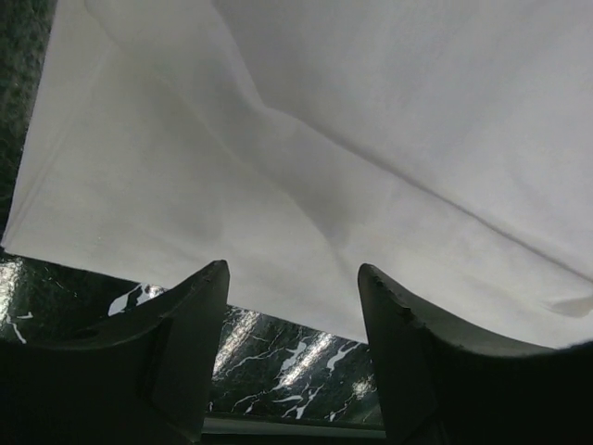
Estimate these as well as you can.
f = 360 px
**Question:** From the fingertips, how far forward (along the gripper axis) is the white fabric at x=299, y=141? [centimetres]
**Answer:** roughly 3.9 cm

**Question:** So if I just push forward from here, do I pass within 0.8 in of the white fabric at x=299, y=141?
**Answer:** no

